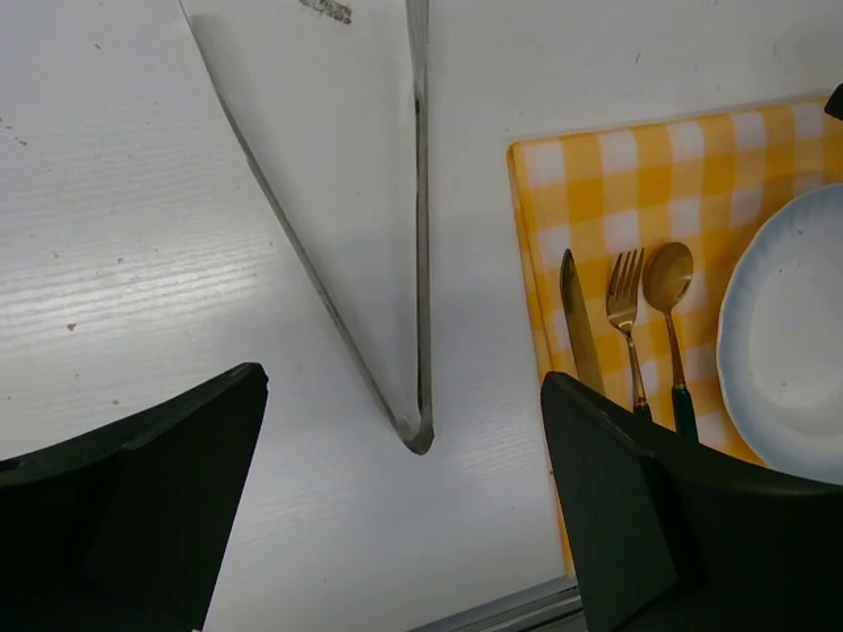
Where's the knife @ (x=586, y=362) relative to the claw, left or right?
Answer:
right
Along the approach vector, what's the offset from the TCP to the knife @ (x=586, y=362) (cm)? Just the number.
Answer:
11.4
